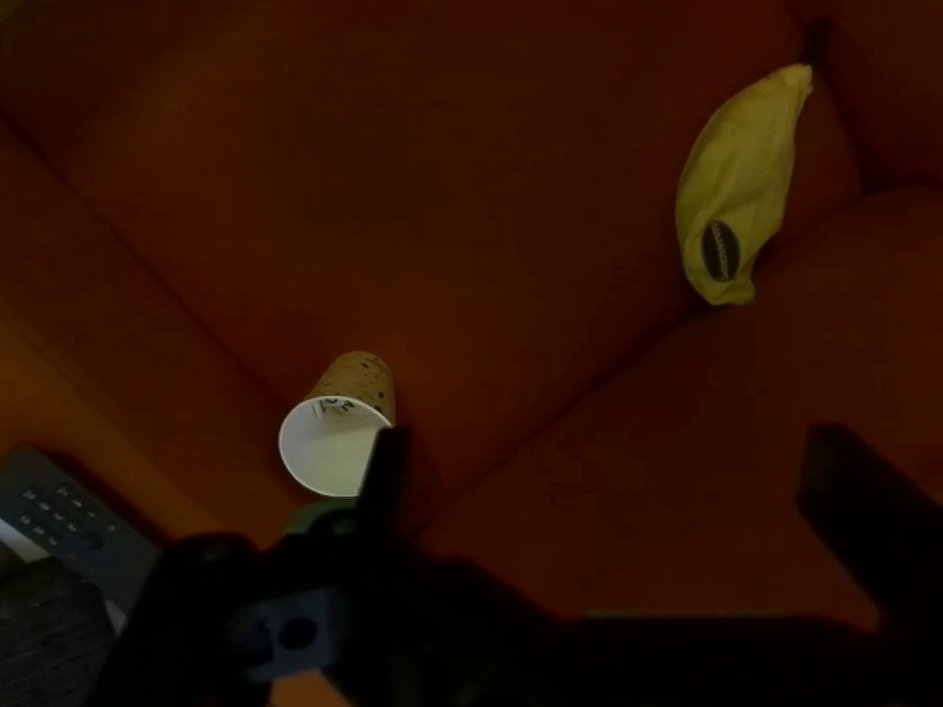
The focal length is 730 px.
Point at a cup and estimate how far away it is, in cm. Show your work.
Position in the image: (336, 446)
Endpoints: (306, 487), (373, 354)
Size in pixels = √((373 - 306)² + (487 - 354)²) = 149 px
Real size ≈ 12.2 cm
Distance from the camera = focal length × real size / size in pixels = 730 × 12.2 / 149 = 59.8 cm
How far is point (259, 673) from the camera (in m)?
0.112
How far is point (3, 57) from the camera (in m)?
0.548
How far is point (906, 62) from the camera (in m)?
0.536
